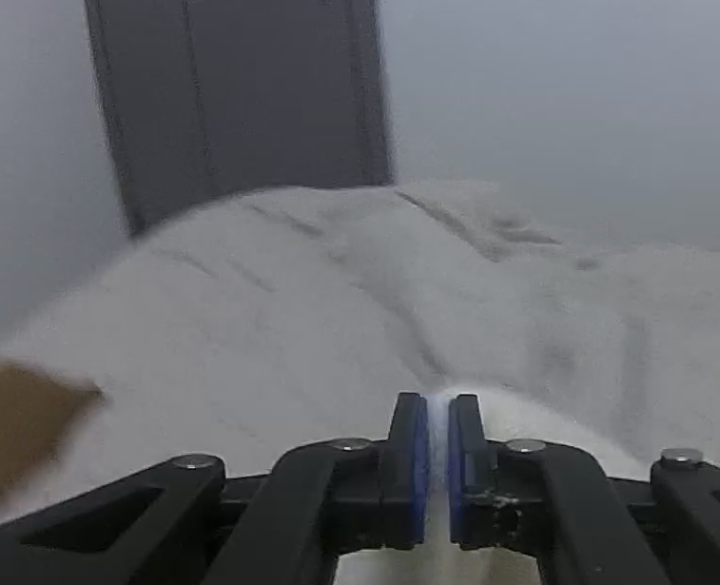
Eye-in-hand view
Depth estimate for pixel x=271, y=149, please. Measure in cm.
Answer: Approximately 153.8 cm.
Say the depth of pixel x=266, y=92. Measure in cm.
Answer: Approximately 148.3 cm.
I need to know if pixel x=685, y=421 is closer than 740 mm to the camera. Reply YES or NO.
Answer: YES.
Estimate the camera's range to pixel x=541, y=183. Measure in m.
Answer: Approximately 1.271 m.
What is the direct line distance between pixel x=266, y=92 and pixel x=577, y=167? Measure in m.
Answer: Approximately 0.667 m.
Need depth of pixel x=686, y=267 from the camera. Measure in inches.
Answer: Approximately 27.7 in.
